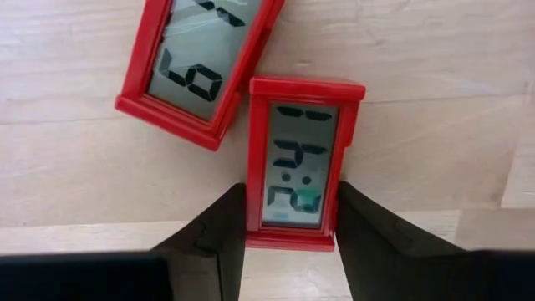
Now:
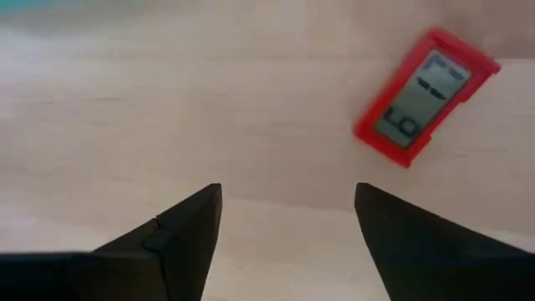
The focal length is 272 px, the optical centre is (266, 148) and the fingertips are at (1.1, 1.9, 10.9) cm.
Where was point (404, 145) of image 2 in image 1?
[205, 116]
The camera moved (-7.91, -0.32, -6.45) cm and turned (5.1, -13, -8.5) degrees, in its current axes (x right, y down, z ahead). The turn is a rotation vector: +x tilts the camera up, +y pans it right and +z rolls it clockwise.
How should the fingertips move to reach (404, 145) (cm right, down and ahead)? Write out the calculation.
Match in image 1: (205, 116)
Lens distortion: small
Without the rotation = (205, 116) rotated by (-5.1, 13, 8.5) degrees = (271, 137)
Disparity in x = 271 - 404 = -133 px
Pixels from centre = 271 - 266 = 5 px
Depth = (focal length × move right - pixels from centre × move ahead) / disparity = (272 × (-7.91) - 5 × (-6.45)) / (-133) = (-2151.52 - (-32.25)) / (-133) = -2119.27 / (-133) = 15.9 cm
Right of the camera = (x - centre x) × depth / focal length = (404 - 266) × 15.9 / 272 = 8.1 cm
Down from the camera = (y - centre y) × depth / focal length = (145 - 148) × 15.9 / 272 = -0.2 cm
From the fingertips = (right, down, depth) - fingertips = (8.1, -0.2, 15.9) - (1.1, 1.9, 10.9) = (7.0, -2.1, 5.0) cm
Would closing now pinch that exact spot? no
